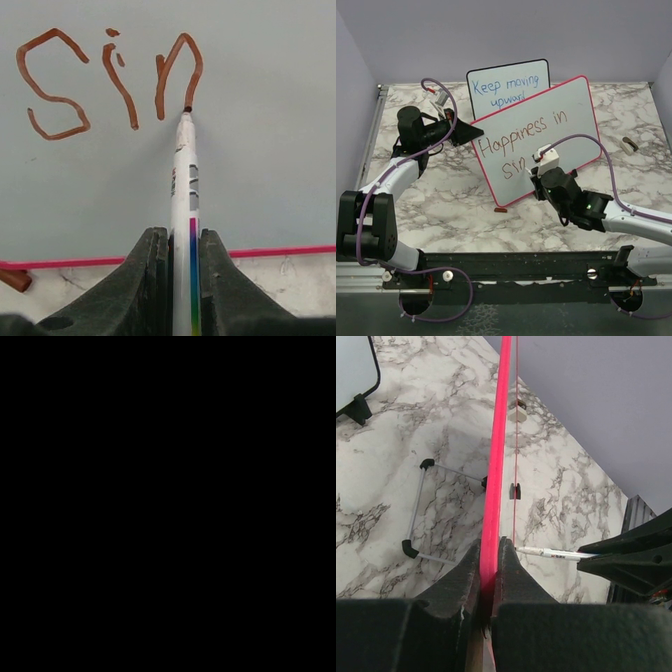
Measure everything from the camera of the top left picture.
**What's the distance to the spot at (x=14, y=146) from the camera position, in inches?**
Roughly 9 in.

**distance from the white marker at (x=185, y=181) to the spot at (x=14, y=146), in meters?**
Roughly 0.10 m.

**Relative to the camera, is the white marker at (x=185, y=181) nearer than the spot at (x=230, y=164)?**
Yes.

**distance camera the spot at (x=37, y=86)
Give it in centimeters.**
Roughly 20 cm.

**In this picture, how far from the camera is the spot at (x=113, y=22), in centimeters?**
Roughly 18 cm.

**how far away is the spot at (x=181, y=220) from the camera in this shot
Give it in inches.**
Roughly 6 in.

